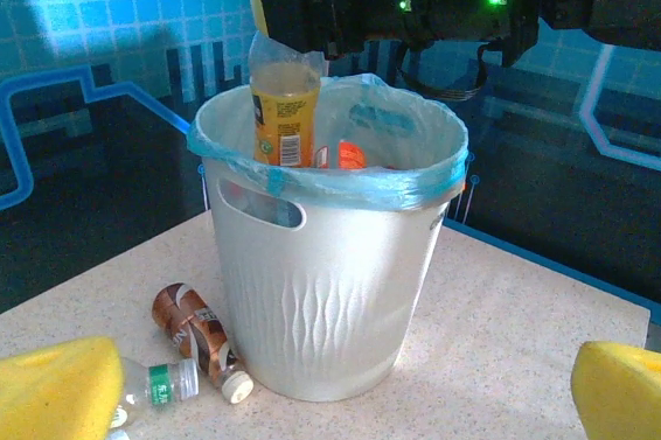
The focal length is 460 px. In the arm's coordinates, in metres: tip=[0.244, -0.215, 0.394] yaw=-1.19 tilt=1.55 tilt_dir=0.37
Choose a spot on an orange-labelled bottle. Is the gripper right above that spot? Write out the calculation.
Orange-labelled bottle: at (284, 111)
Going straight down, the gripper lands: below the picture
Offset right in the picture ≈ -0.046 m
Offset up in the picture ≈ 0.291 m
Picture right, in the arm's axes = (cos(yaw), sin(yaw)) = (cos(-1.19), sin(-1.19)) = (0.372, -0.928)
Picture up, in the arm's axes = (-sin(yaw), cos(yaw)) = (0.928, 0.372)
Move = offset right × picture right + offset up × picture up = -0.046 × (0.372, -0.928) + 0.291 × (0.928, 0.372) = (0.253, 0.151) m
New position = tip + move = (0.244, -0.215) + (0.253, 0.151) = (0.497, -0.064) m
Length of the move = √(0.253² + 0.151²) = 0.295 m
Lined up (within 0.02 m)? 0.295 ≥ 0.02, so no
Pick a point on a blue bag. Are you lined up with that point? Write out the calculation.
Blue bag: at (415, 181)
Going straight down, the gripper lands: below the picture
Offset right in the picture ≈ 0.062 m
Offset up in the picture ≈ 0.261 m
Picture right, in the arm's axes = (cos(yaw), sin(yaw)) = (cos(-1.19), sin(-1.19)) = (0.372, -0.928)
Picture up, in the arm's axes = (-sin(yaw), cos(yaw)) = (0.928, 0.372)
Move = offset right × picture right + offset up × picture up = 0.062 × (0.372, -0.928) + 0.261 × (0.928, 0.372) = (0.265, 0.040) m
New position = tip + move = (0.244, -0.215) + (0.265, 0.040) = (0.509, -0.175) m
Length of the move = √(0.265² + 0.040²) = 0.268 m
Lined up (within 0.02 m)? 0.268 ≥ 0.02, so no
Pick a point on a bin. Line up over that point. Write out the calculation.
Bin: at (327, 292)
Going straight down, the gripper lands: below the picture
Offset right in the picture ≈ -0.001 m
Offset up in the picture ≈ 0.257 m
Picture right, in the arm's axes = (cos(yaw), sin(yaw)) = (cos(-1.19), sin(-1.19)) = (0.372, -0.928)
Picture up, in the arm's axes = (-sin(yaw), cos(yaw)) = (0.928, 0.372)
Move = offset right × picture right + offset up × picture up = -0.001 × (0.372, -0.928) + 0.257 × (0.928, 0.372) = (0.238, 0.097) m
New position = tip + move = (0.244, -0.215) + (0.238, 0.097) = (0.482, -0.118) m
Length of the move = √(0.238² + 0.097²) = 0.257 m
Lined up before moving (within 0.02 m)? 0.257 ≥ 0.02, so no
